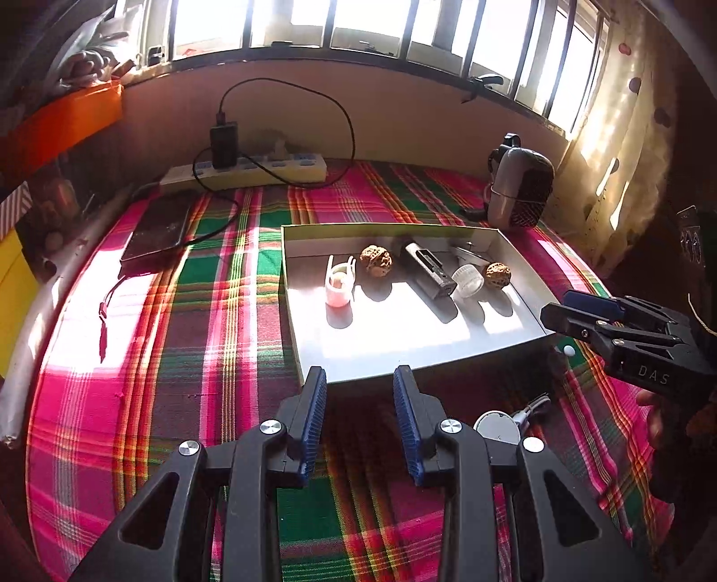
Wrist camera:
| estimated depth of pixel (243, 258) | 243 mm |
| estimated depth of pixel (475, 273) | 237 mm |
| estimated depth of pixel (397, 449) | 149 mm |
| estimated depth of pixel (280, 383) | 169 mm |
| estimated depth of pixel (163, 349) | 167 mm |
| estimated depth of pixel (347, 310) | 217 mm |
